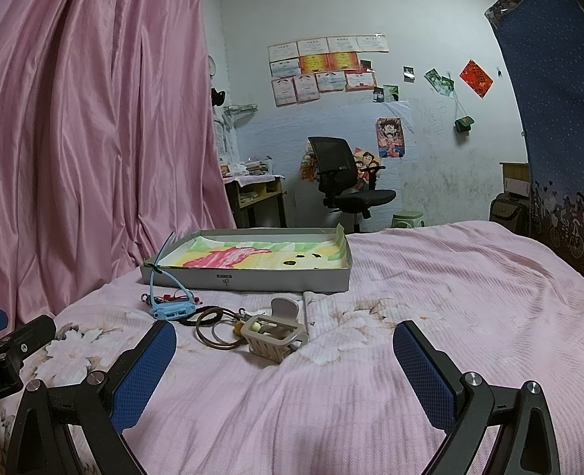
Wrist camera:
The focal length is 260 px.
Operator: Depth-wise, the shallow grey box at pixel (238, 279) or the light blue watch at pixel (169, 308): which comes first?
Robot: the light blue watch
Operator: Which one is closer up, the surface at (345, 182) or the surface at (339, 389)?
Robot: the surface at (339, 389)
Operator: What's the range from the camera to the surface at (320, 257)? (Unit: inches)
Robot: 19.5 in
